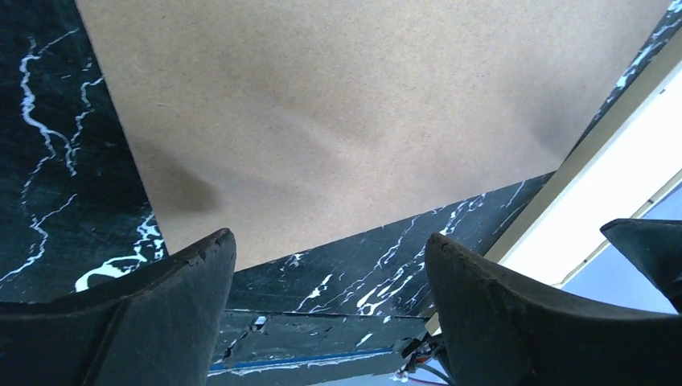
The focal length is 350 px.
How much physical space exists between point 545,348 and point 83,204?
152 millimetres

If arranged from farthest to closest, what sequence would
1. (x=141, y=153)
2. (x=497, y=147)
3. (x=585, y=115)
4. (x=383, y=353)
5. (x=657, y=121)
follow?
1. (x=383, y=353)
2. (x=657, y=121)
3. (x=585, y=115)
4. (x=497, y=147)
5. (x=141, y=153)

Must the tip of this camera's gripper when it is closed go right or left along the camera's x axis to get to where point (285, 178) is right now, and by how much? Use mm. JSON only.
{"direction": "left", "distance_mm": 21}

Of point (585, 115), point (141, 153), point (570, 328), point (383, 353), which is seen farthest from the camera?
point (383, 353)

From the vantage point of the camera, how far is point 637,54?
234mm

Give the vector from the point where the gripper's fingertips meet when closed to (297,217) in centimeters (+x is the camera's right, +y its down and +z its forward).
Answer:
(-1.7, -0.6, 3.9)

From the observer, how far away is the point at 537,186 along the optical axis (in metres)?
0.309

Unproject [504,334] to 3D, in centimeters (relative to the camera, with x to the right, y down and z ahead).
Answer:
(4.1, 3.3, 8.3)

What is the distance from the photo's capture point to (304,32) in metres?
0.123

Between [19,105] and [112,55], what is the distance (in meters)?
0.031

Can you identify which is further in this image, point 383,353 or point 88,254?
point 383,353

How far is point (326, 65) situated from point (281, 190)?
6.4 cm

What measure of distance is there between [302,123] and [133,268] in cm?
10.5

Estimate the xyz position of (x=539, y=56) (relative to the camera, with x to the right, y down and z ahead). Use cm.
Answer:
(11.2, -7.6, 18.8)

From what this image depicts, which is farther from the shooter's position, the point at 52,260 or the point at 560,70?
the point at 560,70

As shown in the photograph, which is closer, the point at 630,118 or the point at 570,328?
the point at 570,328

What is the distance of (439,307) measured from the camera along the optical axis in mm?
134

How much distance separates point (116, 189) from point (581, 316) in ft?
0.486

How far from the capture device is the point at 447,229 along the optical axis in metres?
0.284

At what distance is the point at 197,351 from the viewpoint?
0.365ft

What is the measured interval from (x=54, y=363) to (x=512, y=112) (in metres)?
0.233

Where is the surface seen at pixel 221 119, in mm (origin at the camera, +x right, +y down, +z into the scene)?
(-43, -29, 131)

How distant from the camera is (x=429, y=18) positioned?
0.142 metres

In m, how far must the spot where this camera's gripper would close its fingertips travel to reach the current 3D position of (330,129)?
0.049

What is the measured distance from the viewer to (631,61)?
237mm

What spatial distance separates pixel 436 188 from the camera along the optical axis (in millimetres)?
230

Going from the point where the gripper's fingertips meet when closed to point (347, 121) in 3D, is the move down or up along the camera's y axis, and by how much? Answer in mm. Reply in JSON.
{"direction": "up", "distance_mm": 52}
